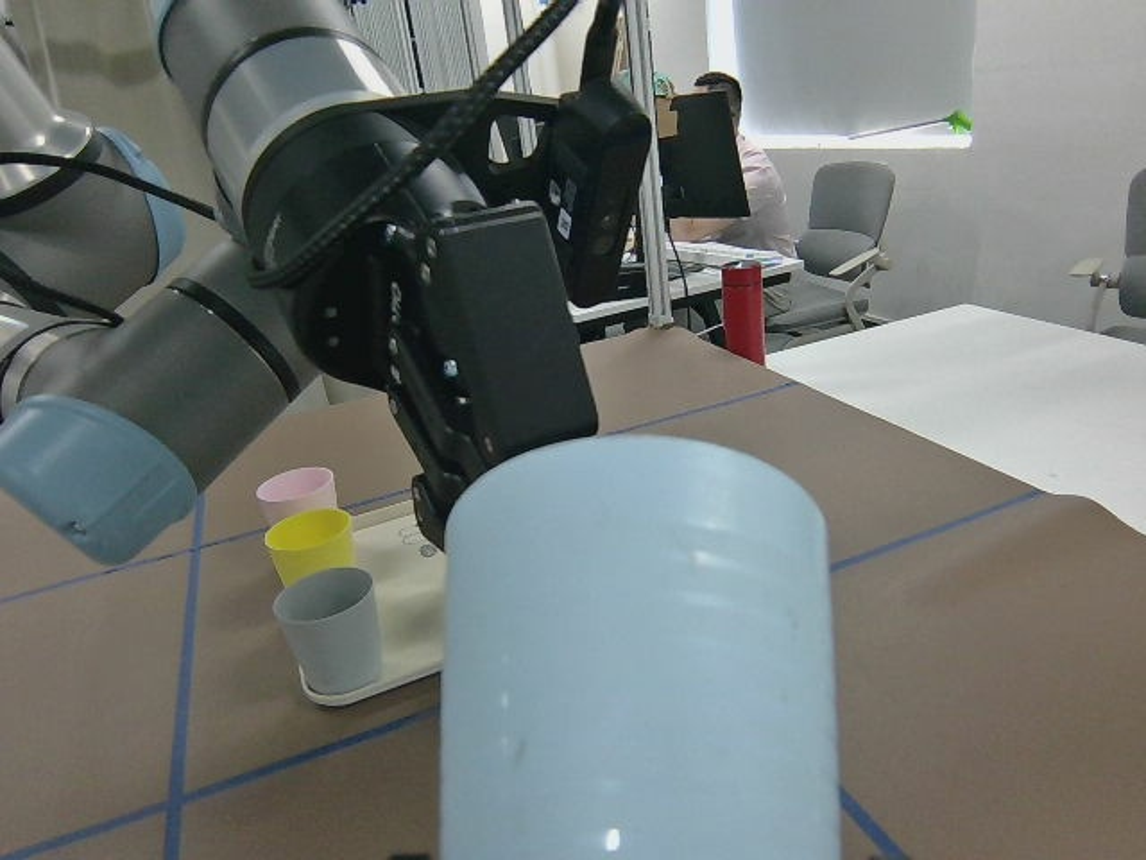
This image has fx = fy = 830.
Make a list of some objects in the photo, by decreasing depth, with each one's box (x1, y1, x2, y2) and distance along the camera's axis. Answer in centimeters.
- red bottle: [722, 260, 765, 366]; 132.1 cm
- white desk: [766, 305, 1146, 532]; 122.2 cm
- pink cup: [256, 466, 338, 527]; 87.5 cm
- cream tray: [299, 502, 446, 706]; 82.6 cm
- yellow cup: [265, 509, 356, 586]; 77.1 cm
- gray cup: [272, 568, 381, 695]; 66.9 cm

